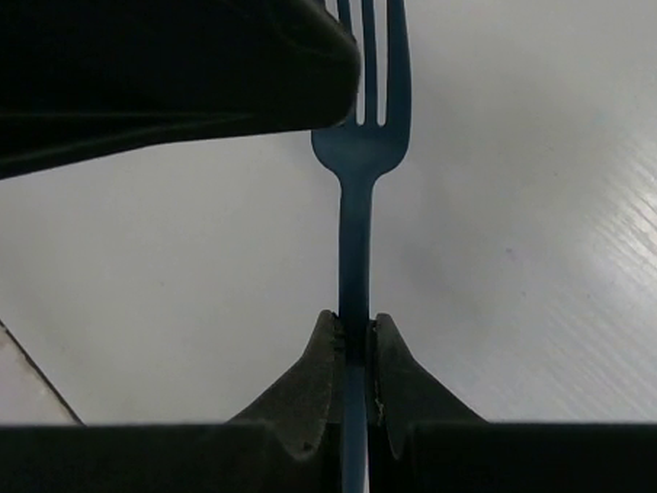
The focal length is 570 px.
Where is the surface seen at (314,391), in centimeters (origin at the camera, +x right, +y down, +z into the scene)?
(-0.2, 2.3, 9.3)

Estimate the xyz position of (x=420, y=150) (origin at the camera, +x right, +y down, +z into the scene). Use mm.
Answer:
(42, -44, 262)

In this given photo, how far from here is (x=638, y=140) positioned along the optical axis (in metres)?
0.226

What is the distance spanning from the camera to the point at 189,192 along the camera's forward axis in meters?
0.315

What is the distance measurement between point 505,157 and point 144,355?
0.751 feet

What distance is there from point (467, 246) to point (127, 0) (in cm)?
21.4

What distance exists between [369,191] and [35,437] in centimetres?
9.8

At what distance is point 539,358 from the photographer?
251mm

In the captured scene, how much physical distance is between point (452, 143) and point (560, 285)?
0.259 feet

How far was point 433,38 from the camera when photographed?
25.4cm

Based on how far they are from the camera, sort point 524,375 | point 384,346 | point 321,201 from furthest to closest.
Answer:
point 321,201 → point 524,375 → point 384,346

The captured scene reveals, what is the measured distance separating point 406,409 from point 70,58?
0.064m

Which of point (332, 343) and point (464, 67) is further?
point (464, 67)

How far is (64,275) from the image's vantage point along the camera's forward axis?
0.356 m

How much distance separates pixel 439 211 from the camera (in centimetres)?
26.2

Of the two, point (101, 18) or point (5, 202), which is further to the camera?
point (5, 202)

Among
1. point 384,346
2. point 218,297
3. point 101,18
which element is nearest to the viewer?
point 101,18

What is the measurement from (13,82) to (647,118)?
231 millimetres

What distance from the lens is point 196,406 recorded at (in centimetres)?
32.8

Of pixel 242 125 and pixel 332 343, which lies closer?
pixel 242 125

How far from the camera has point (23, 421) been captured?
1.249 feet

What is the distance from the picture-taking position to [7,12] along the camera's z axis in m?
0.063

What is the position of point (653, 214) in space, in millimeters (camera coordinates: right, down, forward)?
(133, -13, 227)
